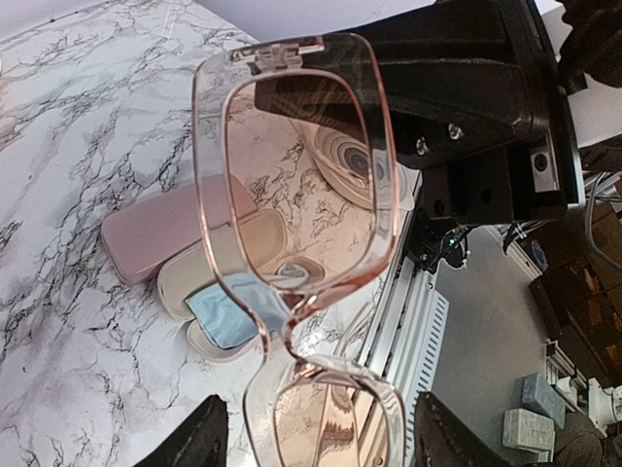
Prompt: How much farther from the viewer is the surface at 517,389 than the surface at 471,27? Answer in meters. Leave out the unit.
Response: 0.419

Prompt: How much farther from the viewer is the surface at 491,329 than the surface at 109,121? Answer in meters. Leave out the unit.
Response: 0.192

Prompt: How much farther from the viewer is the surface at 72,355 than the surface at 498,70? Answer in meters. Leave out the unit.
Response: 0.144

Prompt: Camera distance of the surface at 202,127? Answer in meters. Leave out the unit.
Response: 0.074

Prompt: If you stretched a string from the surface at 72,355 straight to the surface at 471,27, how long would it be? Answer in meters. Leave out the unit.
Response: 0.339

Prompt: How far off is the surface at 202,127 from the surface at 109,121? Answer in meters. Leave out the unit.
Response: 0.374

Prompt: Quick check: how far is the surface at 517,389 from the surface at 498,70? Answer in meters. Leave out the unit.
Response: 0.626

